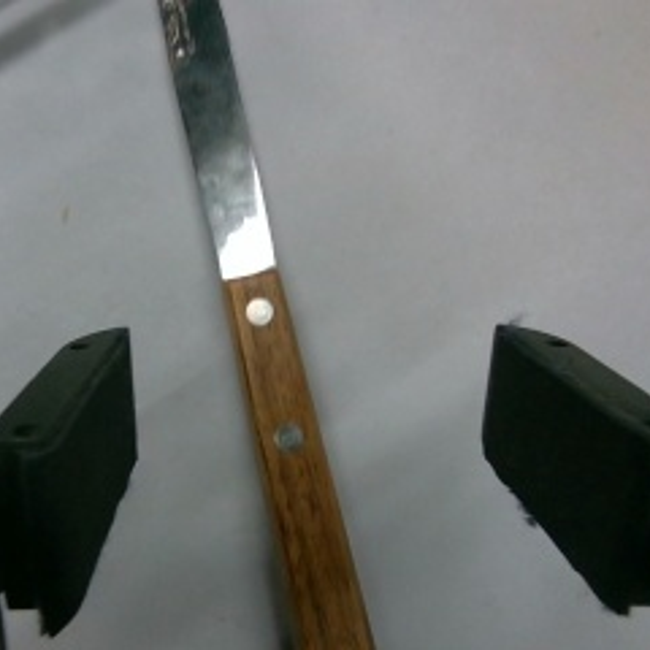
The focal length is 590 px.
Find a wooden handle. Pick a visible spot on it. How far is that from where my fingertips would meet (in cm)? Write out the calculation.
Where the fingertips would meet: at (315, 364), depth ≈ 11.4 cm
Wooden handle: at (323, 586), depth ≈ 11.8 cm
Forward = object depth − fingertip depth = 11.8 − 11.4 = 0.4 cm
Right of the fingertips ≈ 0.2 cm
Down from the fingertips ≈ 4.5 cm
Distance = √(forward² + right² + down²) = √(0.4² + 0.2² + 4.5²) = 4.5 cm
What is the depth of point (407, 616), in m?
0.130
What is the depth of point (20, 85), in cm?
14.1
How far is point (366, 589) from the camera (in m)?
0.130
